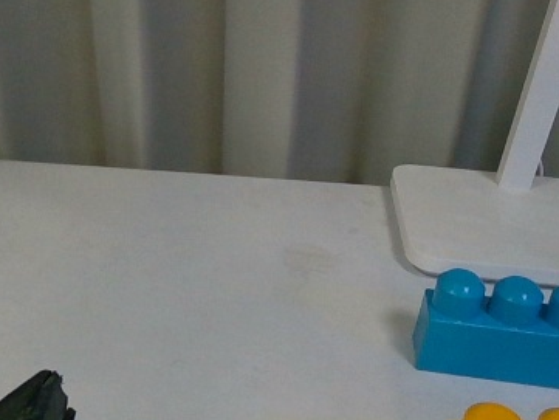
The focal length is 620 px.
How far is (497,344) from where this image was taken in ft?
1.156

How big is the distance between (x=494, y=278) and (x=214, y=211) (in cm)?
23.6

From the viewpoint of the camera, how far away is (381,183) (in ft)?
2.207

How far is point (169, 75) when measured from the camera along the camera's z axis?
24.59 inches

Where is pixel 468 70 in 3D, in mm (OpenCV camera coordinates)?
(175, -128, 599)

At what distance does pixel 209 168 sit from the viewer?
686 mm

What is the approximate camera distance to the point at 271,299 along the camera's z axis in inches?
16.77

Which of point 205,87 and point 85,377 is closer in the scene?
point 85,377

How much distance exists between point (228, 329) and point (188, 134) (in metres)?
0.322

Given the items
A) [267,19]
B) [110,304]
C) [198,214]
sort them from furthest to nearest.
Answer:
[267,19] → [198,214] → [110,304]

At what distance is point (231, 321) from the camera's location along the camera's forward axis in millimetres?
399

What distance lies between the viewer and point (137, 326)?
0.389 metres

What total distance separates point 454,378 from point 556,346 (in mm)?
60

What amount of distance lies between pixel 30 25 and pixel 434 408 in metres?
0.513

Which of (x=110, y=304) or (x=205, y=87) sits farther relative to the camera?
(x=205, y=87)

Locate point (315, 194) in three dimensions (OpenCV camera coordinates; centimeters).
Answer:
(3.3, -1.3, 58.4)

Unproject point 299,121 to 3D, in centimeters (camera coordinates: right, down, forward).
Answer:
(1.9, -8.6, 63.2)

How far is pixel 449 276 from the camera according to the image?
14.02 inches

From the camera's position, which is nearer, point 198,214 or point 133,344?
point 133,344

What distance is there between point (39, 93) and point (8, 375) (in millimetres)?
380

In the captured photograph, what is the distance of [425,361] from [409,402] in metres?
0.031

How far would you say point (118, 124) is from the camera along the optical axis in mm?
630

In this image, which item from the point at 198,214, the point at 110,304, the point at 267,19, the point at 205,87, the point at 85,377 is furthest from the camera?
the point at 205,87
